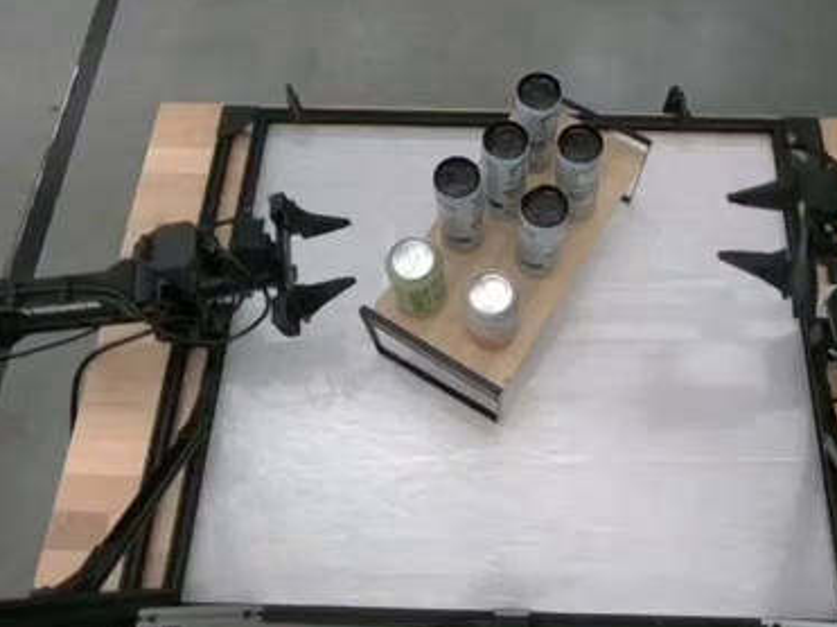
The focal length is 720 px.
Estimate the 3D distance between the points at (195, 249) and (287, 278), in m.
0.116
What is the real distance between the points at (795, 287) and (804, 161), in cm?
14.7
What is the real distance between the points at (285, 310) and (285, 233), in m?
0.126
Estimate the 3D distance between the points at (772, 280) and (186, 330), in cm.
72.0
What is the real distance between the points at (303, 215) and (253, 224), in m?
0.086
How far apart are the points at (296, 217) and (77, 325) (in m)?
0.325
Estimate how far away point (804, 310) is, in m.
0.686
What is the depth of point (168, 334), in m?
0.940
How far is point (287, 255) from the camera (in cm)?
89.7
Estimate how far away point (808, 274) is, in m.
0.678
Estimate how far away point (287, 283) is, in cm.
87.7
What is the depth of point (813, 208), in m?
0.661
